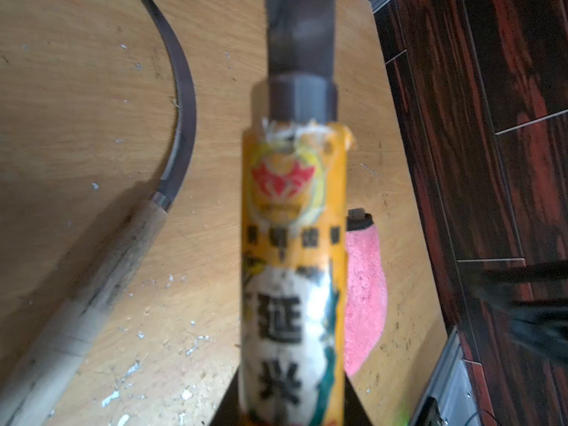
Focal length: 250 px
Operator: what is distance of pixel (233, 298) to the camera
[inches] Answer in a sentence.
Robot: Along the camera's viewing axis, pixel (233, 298) is 8.2 inches out.
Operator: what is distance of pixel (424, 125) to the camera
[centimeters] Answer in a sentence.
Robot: Measured from the camera, pixel (424, 125) is 53.3 centimeters away.
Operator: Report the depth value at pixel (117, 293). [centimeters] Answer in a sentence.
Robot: The estimated depth of pixel (117, 293) from the camera is 14.1 centimeters.
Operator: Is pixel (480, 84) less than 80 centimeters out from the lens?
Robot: Yep
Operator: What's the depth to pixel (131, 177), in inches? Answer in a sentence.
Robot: Measured from the camera, pixel (131, 177) is 6.7 inches away.
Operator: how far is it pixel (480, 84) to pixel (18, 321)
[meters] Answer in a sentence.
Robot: The actual distance between pixel (480, 84) and pixel (18, 321) is close to 0.669 meters.
